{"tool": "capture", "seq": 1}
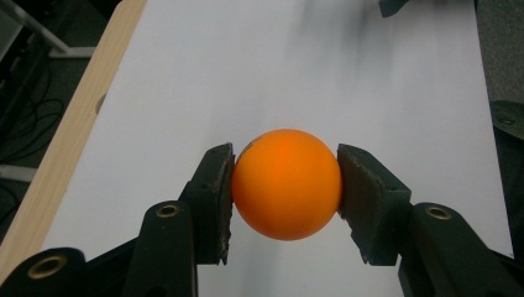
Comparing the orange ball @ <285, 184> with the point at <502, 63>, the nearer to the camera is the orange ball @ <285, 184>.
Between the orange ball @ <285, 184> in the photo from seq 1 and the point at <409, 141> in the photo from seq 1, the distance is 26.1 centimetres.
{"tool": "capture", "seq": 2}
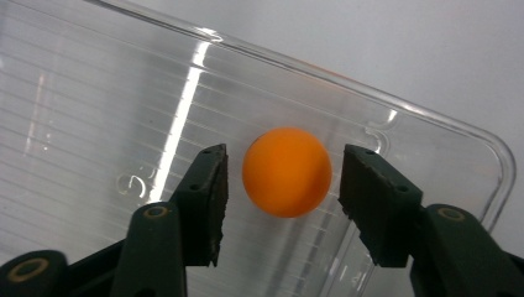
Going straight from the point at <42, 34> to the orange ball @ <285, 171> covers 16.8 centimetres.
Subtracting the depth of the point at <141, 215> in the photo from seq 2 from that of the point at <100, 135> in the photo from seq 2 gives 9.4 centimetres.
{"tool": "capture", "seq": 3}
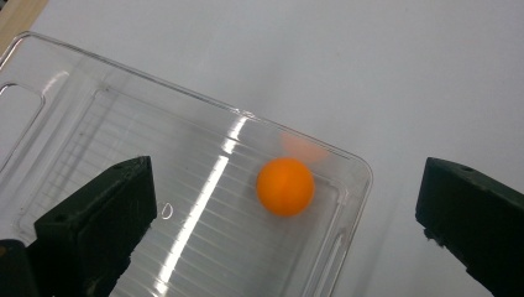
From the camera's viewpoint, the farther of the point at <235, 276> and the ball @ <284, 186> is the point at <235, 276>.
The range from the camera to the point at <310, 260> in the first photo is 26.6 centimetres.
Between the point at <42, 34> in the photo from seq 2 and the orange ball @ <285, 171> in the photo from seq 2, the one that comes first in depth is the orange ball @ <285, 171> in the photo from seq 2.
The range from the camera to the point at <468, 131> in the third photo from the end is 27.7 centimetres.
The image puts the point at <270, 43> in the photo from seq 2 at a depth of 14.4 centimetres.
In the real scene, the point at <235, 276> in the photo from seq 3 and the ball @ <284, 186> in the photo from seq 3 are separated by 8.6 centimetres, point to point.
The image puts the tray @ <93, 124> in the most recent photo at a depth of 25.7 centimetres.
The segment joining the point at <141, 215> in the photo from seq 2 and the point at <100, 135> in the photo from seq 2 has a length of 11.7 centimetres.
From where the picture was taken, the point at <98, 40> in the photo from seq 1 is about 162.6 centimetres away.
